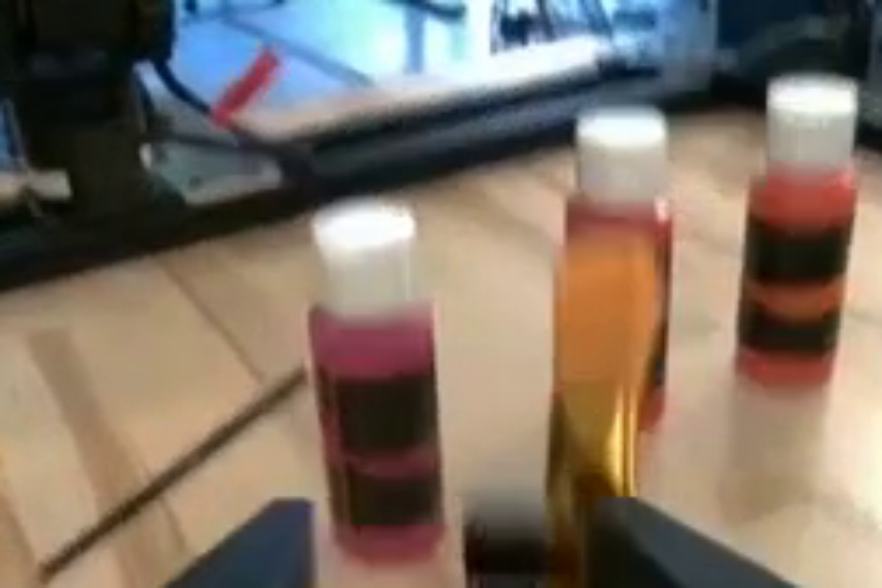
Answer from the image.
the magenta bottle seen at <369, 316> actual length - 0.10 meters
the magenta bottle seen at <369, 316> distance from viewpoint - 0.29 meters
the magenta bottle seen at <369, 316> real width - 0.03 meters
